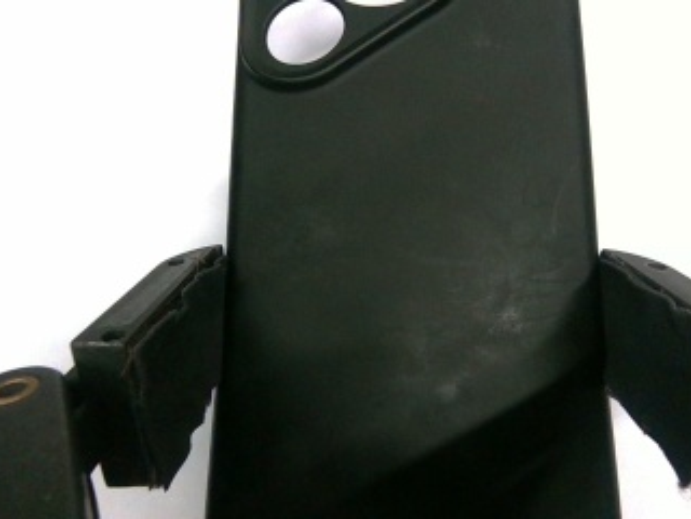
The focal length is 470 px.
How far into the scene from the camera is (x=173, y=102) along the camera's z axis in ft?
0.581

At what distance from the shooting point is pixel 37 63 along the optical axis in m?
0.189

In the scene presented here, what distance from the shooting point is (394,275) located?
0.296 ft

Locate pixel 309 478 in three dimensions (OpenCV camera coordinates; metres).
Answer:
(-0.007, 0.041, 0.087)

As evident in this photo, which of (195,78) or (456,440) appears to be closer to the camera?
(456,440)

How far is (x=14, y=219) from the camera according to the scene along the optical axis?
0.555 feet

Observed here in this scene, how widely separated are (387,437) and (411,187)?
4.8 cm

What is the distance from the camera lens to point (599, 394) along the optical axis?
0.271ft

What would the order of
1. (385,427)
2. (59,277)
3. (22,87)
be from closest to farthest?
(385,427) → (59,277) → (22,87)

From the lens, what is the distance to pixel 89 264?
161 mm

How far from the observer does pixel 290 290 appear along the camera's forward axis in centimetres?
9.3

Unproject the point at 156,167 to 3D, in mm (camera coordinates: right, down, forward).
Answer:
(-67, -33, 170)

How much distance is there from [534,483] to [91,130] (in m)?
0.182

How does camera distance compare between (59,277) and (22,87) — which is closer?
(59,277)

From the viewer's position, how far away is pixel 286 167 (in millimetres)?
100

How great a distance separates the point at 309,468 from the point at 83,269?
0.115 meters

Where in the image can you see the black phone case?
(409, 269)

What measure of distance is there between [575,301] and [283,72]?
0.078 m
